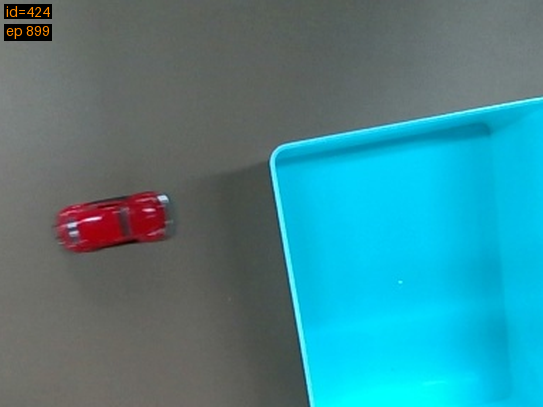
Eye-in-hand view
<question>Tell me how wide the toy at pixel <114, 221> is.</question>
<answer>~39 millimetres</answer>
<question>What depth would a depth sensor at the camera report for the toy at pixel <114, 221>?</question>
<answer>~470 millimetres</answer>
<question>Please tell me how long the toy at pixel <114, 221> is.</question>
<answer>~101 millimetres</answer>
